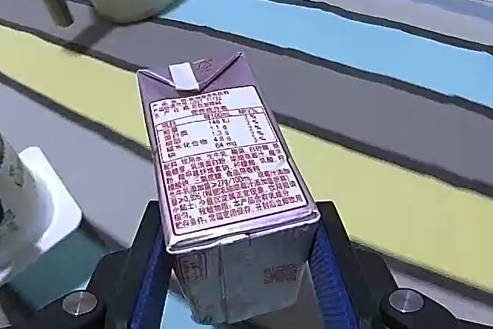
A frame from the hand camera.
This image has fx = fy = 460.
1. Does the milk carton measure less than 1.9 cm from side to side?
No.
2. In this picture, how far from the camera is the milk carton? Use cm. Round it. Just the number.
11
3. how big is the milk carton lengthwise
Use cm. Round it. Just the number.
8
